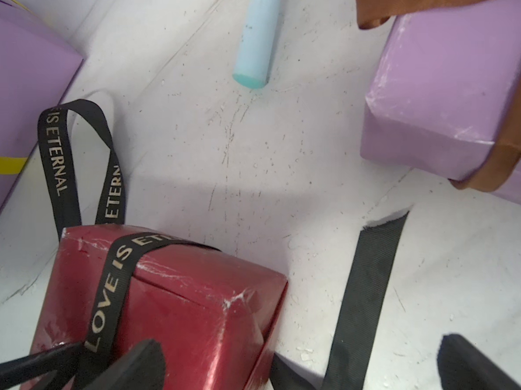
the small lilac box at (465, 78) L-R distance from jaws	6.6 centimeters to the right
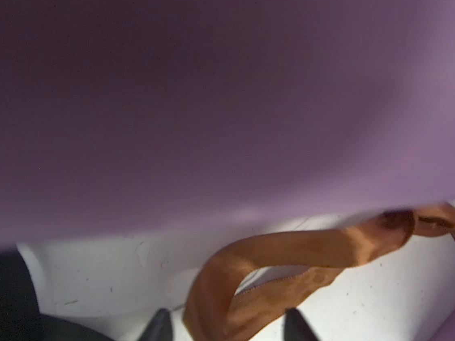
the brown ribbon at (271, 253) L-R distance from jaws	2.0 centimeters to the right
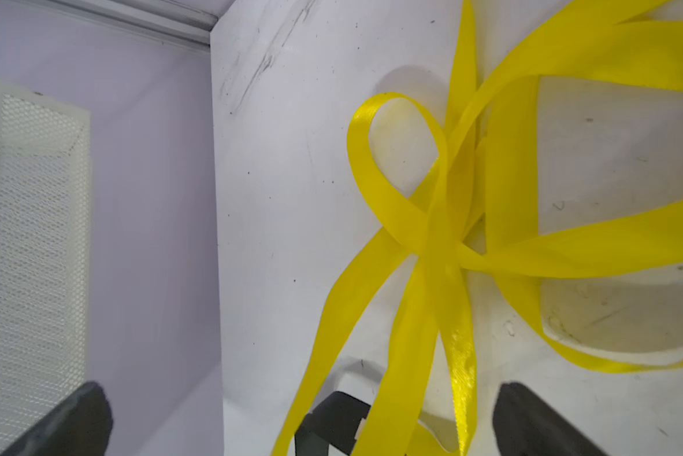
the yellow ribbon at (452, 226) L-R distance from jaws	6.7 centimeters to the right
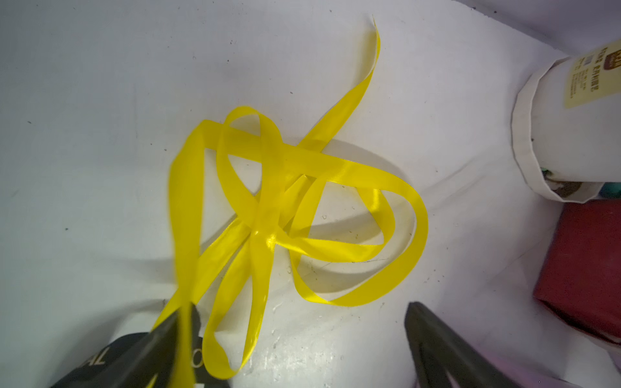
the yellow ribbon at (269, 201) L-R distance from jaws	3.0 centimeters to the left
